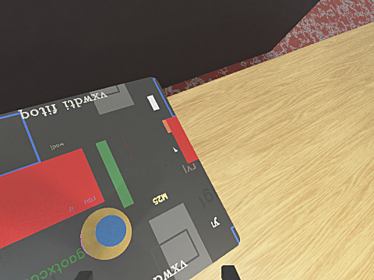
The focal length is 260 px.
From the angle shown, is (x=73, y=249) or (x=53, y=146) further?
(x=53, y=146)

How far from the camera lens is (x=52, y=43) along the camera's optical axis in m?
0.699

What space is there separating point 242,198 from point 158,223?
0.558 feet

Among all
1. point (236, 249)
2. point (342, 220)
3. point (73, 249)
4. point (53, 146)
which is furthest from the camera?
point (342, 220)

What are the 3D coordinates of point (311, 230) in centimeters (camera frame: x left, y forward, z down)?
(-24.4, 52.4, 17.7)

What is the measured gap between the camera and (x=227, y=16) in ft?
3.539

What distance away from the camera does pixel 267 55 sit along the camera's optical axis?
5.943 feet

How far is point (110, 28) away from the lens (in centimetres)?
77.0

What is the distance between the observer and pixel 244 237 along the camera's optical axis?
1.530ft

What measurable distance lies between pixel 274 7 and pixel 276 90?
0.808m

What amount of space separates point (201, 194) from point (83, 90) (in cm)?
73.0

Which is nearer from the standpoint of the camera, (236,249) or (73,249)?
(73,249)

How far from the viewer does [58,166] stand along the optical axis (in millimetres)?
396

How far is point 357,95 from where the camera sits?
2.444ft

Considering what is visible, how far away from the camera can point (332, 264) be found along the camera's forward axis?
20.20 inches

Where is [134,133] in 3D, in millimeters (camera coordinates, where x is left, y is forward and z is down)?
(93, 461, -12)

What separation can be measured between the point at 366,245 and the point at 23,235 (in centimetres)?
63.5
